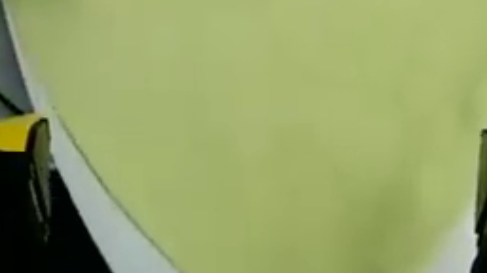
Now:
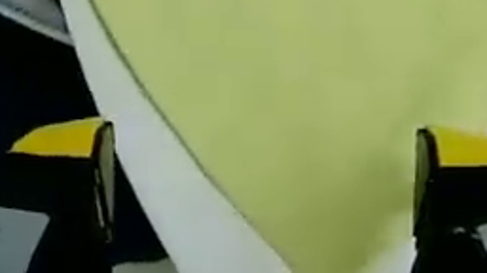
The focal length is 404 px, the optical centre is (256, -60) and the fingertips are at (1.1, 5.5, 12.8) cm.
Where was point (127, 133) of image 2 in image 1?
[118, 254]
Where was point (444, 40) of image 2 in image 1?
[405, 139]
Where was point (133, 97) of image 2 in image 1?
[123, 225]
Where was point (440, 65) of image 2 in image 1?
[407, 160]
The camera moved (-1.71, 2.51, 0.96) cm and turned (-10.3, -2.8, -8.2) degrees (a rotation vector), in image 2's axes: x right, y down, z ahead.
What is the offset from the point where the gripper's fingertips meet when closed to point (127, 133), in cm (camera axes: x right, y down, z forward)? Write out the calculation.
Match in image 1: (118, 254)
Lens distortion: too large to triangulate
Depth by eye ≈ 14.9 cm
Right of the camera ≈ -5.4 cm
Down from the camera ≈ 8.1 cm
From the fingertips = (right, down, depth) - fingertips = (-5.4, 8.1, 14.9) - (1.1, 5.5, 12.8) = (-6.5, 2.6, 2.1) cm
Between the fingers? no
